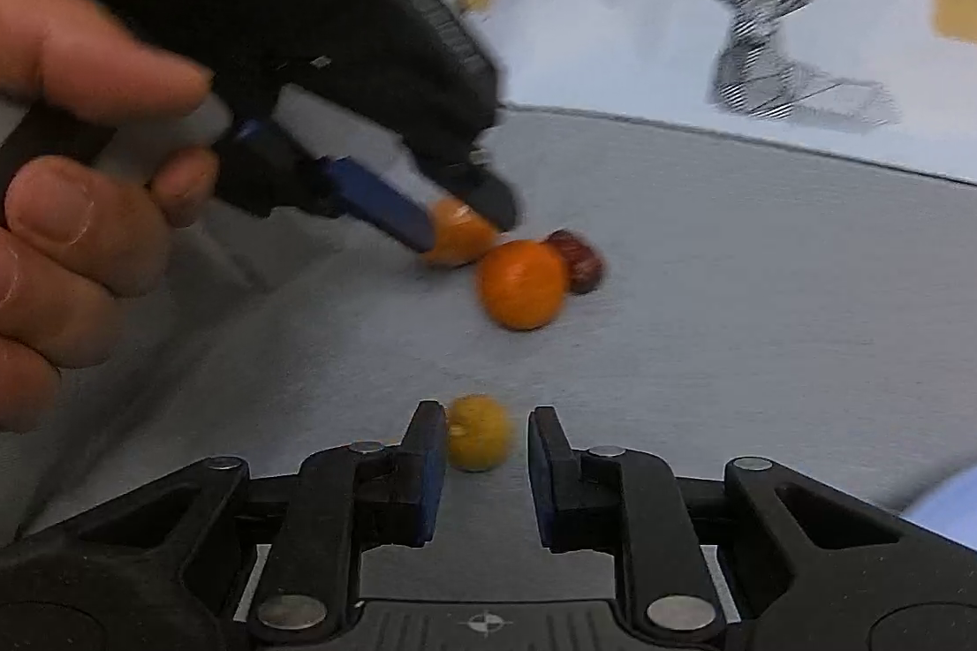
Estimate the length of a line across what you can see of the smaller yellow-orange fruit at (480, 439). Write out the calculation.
Real size ≈ 2.9 cm
Endpoints: (480, 395), (480, 471)
Apparent size = 471 - 395 = 76 px
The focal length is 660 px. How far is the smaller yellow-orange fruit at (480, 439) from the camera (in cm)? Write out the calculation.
Distance from the camera = focal length * real size / apparent size = 660 * 2.9 / 76 = 25.2 cm
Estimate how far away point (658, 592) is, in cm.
6.0
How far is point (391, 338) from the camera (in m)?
0.304
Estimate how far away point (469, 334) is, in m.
0.298
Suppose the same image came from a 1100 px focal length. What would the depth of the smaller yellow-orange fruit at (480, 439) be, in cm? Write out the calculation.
Distance from the camera = focal length * real size / apparent size = 1100 * 2.9 / 76 = 42.0 cm
